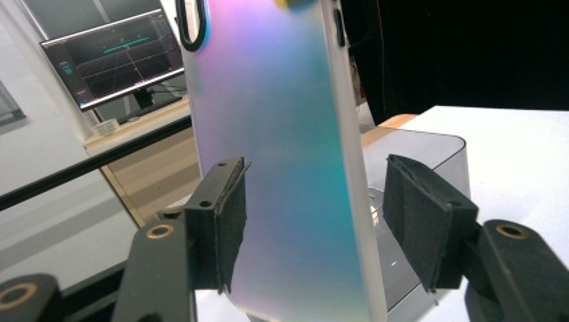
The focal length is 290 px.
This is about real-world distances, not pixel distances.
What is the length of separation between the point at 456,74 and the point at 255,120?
1.493 m

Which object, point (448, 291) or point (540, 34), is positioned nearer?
point (448, 291)

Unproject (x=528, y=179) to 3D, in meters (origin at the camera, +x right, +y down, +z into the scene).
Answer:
(0.272, 0.021, 0.321)

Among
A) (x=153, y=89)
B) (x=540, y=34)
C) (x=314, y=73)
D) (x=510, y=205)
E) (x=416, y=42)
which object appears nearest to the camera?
(x=314, y=73)

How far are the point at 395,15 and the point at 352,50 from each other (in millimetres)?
235

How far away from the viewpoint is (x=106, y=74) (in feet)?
4.935

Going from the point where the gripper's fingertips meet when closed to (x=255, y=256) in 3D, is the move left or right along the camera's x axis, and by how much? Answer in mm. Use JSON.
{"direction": "left", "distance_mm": 21}

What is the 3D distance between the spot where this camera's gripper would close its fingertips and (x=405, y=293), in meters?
0.189

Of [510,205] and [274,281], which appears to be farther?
[510,205]

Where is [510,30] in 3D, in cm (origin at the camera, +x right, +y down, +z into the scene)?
(82.3, -47.3, 104.7)

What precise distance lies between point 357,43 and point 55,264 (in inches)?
64.03

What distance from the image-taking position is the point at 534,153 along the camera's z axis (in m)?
0.356

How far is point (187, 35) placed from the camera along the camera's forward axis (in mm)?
123

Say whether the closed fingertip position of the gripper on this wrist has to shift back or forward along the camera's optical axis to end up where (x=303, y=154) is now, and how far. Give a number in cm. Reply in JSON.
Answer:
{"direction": "back", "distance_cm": 3.1}

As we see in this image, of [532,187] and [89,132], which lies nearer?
[532,187]

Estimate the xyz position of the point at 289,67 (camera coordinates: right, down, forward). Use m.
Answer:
(0.002, -0.029, 0.091)

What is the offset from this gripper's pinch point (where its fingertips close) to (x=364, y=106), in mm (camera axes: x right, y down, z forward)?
(477, -333, 1649)

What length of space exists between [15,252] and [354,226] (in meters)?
1.543

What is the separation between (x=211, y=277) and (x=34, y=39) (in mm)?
1795

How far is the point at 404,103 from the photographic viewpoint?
147.4 cm

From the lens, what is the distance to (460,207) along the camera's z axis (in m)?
0.067

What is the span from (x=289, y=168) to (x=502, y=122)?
19.75 inches

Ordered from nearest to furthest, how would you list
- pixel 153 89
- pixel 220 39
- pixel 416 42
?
pixel 220 39
pixel 416 42
pixel 153 89

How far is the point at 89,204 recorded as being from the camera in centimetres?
122.6

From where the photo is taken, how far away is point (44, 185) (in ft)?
2.961

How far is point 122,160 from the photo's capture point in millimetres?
1275

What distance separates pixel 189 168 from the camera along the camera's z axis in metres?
1.417
